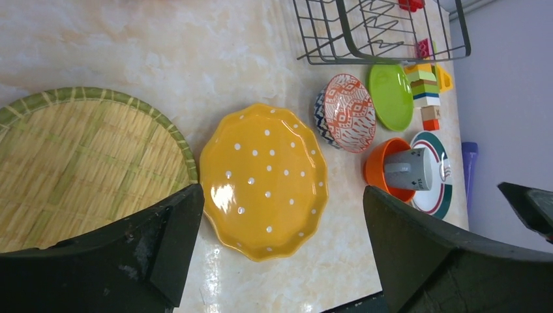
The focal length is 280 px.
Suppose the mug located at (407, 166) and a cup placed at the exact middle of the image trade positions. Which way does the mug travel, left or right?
Left.
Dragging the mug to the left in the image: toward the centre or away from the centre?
Toward the centre.
